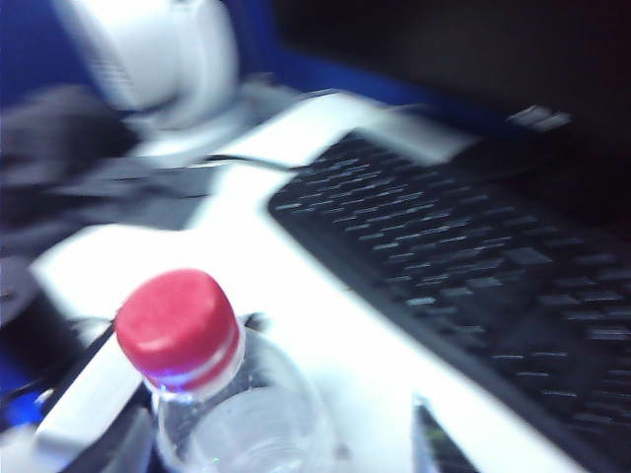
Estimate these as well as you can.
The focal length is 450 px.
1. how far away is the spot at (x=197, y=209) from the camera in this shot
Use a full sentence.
The image puts the spot at (x=197, y=209) at a depth of 535 millimeters.
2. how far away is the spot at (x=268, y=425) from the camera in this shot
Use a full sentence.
The image puts the spot at (x=268, y=425) at a depth of 155 millimeters.
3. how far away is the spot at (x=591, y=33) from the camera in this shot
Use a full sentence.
The image puts the spot at (x=591, y=33) at a depth of 240 millimeters.
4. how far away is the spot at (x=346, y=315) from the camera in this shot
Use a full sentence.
The image puts the spot at (x=346, y=315) at a depth of 391 millimeters.
